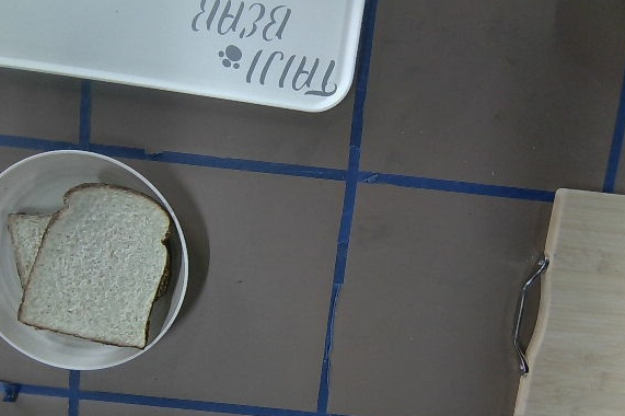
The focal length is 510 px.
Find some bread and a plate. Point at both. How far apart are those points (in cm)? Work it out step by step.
Bread: pixel (99, 273), depth ~ 42.8 cm
Plate: pixel (31, 187), depth ~ 45.3 cm
Gap across the image ~ 10.3 cm
Depth gap = 45.3 - 42.8 = 2.5 cm
Straight-line distance = sqrt(gap across the image**2 + depth gap**2) = sqrt(10.3**2 + 2.5**2) = 10.6 cm
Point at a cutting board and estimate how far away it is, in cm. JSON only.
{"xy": [586, 390], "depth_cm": 48.0}
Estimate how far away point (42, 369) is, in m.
0.492
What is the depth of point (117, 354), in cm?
47.0
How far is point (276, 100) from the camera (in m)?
0.448
